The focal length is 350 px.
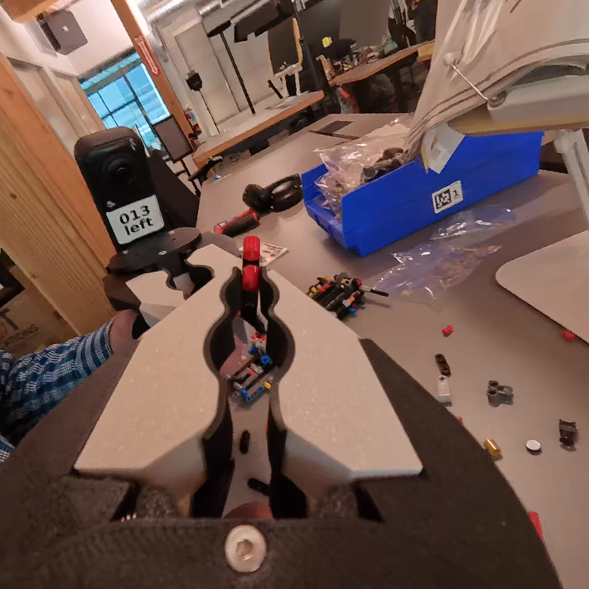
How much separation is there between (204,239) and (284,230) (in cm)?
51.7

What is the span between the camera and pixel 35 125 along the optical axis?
2.107ft

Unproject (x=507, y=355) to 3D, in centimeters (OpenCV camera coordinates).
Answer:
(17.2, 5.1, 31.6)

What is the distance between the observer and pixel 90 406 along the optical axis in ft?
0.227

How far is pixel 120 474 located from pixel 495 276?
0.414m

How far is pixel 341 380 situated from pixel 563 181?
21.84 inches

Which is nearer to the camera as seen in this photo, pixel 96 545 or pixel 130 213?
pixel 96 545

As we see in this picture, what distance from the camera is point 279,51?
7.237 feet

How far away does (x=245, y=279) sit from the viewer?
140mm

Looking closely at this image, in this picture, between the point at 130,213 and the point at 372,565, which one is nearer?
the point at 372,565

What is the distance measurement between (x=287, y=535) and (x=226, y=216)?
1073 millimetres

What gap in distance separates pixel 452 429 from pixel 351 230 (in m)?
0.444

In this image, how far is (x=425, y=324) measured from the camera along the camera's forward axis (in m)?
0.379

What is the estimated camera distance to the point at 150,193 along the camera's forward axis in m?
0.253

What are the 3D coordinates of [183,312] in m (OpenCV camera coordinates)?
(-0.034, 0.005, 0.101)

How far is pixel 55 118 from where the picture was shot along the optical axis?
4131 millimetres

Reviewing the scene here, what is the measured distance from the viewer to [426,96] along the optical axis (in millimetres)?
398

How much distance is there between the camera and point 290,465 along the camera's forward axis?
72 millimetres

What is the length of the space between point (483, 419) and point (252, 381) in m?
0.214

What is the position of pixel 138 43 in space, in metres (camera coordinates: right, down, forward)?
(-1.970, -3.137, 4.259)
